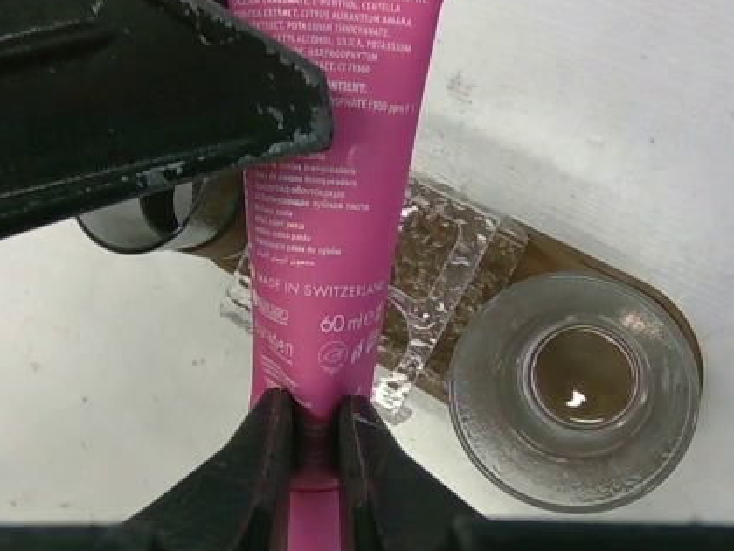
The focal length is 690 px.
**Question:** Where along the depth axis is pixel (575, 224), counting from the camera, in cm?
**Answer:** ~37.2 cm

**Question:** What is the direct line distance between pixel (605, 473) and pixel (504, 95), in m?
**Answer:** ~0.228 m

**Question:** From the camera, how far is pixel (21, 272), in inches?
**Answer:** ~19.9 in

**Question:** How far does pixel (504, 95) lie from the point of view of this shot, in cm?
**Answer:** ~39.1 cm

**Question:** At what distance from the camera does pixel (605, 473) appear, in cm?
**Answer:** ~23.7 cm

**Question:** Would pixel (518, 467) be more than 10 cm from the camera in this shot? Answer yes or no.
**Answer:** Yes

